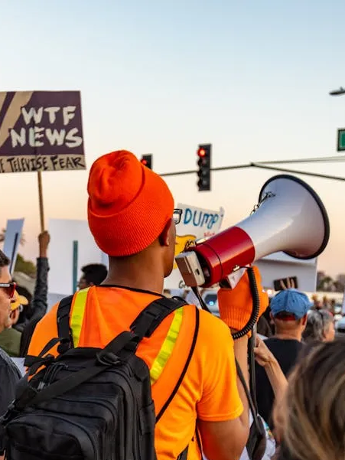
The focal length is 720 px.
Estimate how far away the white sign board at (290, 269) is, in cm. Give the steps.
Edges: (255, 263), (317, 268)
Actual span ≈ 34.1 cm
Span in the image = √((317 − 255)² + (268 − 263)²) = 62 px
Distance from the camera = focal length × actual span / span in the image = 720 × 34.1 / 62 = 396.0 cm
